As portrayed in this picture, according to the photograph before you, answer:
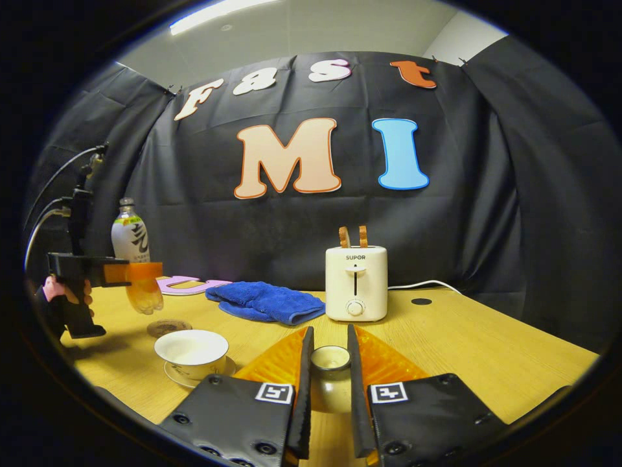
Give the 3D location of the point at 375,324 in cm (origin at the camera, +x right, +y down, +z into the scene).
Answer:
(12.5, 20.6, 36.1)

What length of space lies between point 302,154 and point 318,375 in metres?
0.694

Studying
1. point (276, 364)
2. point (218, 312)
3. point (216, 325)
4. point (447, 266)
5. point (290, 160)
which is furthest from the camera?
point (290, 160)

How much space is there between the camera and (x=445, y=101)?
52.1 centimetres

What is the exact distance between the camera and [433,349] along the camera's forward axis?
22.2cm

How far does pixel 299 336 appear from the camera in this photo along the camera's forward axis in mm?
126

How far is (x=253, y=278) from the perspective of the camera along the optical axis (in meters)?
0.727

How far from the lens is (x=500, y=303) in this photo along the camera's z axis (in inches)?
16.20

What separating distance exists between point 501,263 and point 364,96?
82.8 cm

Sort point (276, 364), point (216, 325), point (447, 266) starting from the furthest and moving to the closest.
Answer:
point (447, 266), point (216, 325), point (276, 364)

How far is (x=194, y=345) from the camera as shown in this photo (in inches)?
6.88

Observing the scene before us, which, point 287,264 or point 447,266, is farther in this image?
point 287,264

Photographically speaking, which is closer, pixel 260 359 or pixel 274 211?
pixel 260 359

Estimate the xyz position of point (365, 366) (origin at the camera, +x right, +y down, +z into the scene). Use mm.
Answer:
(26, 77, 84)

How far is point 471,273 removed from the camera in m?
0.492

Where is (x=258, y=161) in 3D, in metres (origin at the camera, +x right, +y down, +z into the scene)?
(-0.193, -0.294, 0.691)

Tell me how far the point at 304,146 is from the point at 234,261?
527 millimetres

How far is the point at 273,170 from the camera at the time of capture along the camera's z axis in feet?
2.237

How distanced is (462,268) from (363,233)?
0.375 meters

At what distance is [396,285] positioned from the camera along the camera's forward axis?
0.605m

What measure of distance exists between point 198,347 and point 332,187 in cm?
59.8

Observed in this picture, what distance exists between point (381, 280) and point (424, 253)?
0.957ft

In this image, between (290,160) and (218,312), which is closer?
(218,312)
